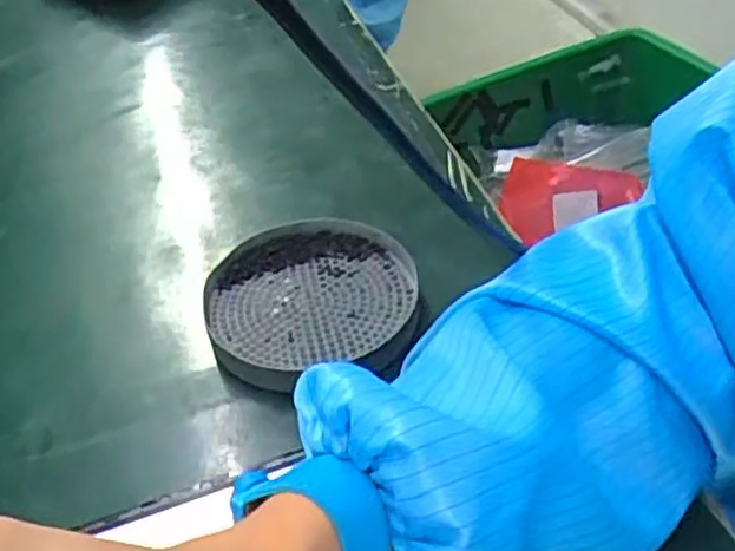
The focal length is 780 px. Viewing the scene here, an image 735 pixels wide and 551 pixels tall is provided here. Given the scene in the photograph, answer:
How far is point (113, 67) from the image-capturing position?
60.9cm

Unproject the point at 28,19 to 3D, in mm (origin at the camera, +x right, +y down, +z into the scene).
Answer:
(-284, -215, 643)

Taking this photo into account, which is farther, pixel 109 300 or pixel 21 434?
pixel 109 300

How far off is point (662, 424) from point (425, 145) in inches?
10.82

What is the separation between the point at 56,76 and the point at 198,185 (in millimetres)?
185

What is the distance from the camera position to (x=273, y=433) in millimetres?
362

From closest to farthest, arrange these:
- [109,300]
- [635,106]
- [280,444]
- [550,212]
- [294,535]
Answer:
[294,535] → [280,444] → [109,300] → [550,212] → [635,106]

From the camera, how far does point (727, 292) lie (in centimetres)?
29.0

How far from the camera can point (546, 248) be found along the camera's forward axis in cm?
31.8

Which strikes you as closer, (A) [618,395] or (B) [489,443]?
(B) [489,443]

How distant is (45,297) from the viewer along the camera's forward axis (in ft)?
1.430

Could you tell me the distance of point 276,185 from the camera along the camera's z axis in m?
0.499

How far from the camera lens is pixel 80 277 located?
0.449m

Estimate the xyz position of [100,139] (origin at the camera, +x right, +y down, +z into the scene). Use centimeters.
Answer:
(-18.8, -9.6, 54.1)

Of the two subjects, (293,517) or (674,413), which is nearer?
(293,517)

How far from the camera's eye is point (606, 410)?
273 millimetres

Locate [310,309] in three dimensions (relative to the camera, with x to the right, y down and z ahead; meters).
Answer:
(-0.030, 0.018, 0.411)

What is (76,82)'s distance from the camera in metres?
0.589

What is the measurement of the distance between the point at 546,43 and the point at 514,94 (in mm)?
1087

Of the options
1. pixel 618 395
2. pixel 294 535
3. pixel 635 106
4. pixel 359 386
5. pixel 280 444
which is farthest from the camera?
pixel 635 106

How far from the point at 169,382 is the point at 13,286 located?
0.125m

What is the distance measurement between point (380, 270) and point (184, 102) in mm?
220

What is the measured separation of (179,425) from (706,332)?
23.6 centimetres
